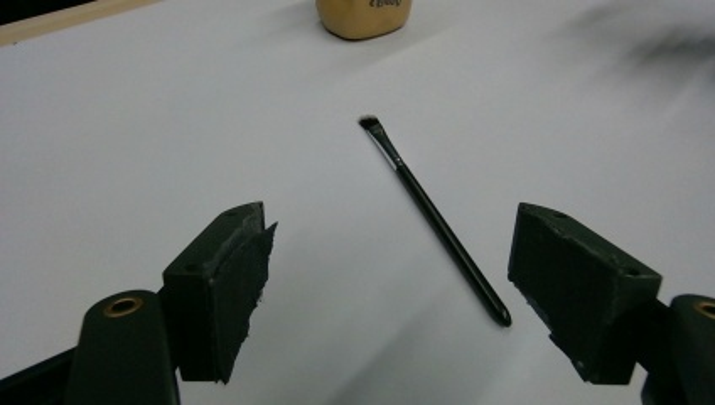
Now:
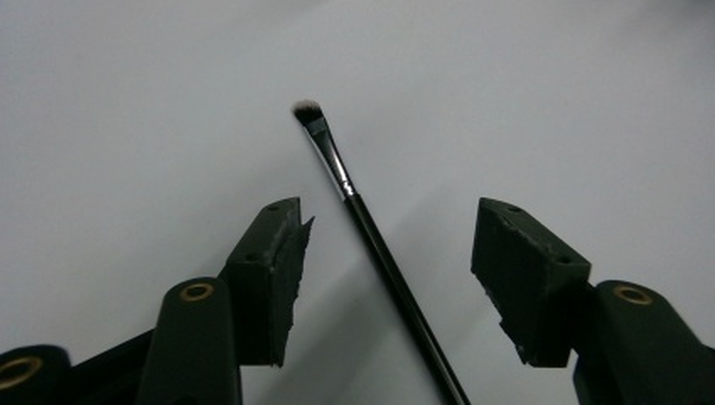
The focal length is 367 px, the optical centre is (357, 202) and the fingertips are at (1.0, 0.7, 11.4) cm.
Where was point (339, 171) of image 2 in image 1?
[392, 152]
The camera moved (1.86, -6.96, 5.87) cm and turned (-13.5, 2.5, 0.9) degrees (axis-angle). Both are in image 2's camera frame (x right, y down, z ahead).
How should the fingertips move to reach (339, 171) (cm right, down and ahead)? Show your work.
Match in image 1: (392, 152)
Lens distortion: small
With the camera's turn undone = (392, 152) rotated by (13.5, -2.5, -0.9) degrees = (376, 59)
Parallax in y = 59 - 171 = -112 px
Pixels from centre = 59 - 202 = -143 px
Depth = (focal length · move down - pixels from centre · move ahead) / parallax = (367 · (-6.96) - (-143) · 5.87) / (-112) = (-2554.32 - (-839.41)) / (-112) = -1714.91 / (-112) = 15.3 cm
Right of the camera = (x - centre x) · depth / focal length = (339 - 357) · 15.3 / 367 = -0.8 cm
Down from the camera = (y - centre y) · depth / focal length = (171 - 202) · 15.3 / 367 = -1.3 cm
Offset = (right, down, depth) - fingertips = (-0.8, -1.3, 15.3) - (1.0, 0.7, 11.4) = (-1.8, -2.0, 3.9) cm
Between the fingers? no
